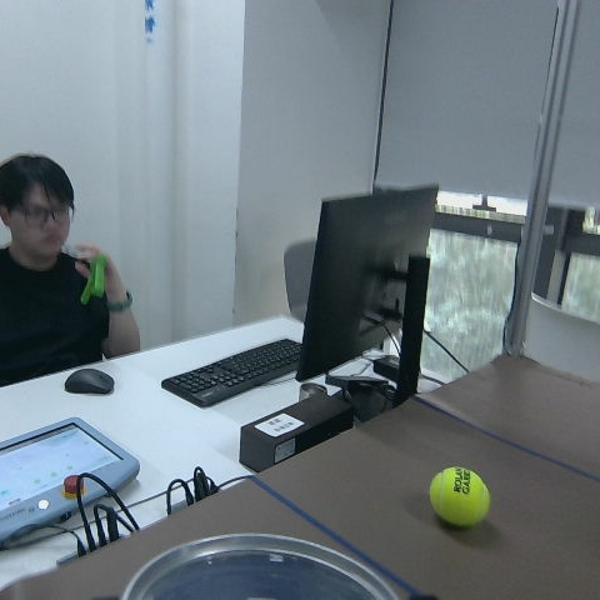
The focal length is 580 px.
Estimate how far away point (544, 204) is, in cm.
118.8
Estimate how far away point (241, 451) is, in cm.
100.5
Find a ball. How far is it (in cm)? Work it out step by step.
Location: (456, 493)
Edge pixels: (437, 512), (483, 481)
Size in pixels = sqrt((483 - 437)**2 + (512 - 481)**2) = 55 px
Real size ~ 6.6 cm
Distance from the camera = focal length * real size / size in pixels = 580 * 6.6 / 55 = 69.6 cm
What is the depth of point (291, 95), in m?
2.456
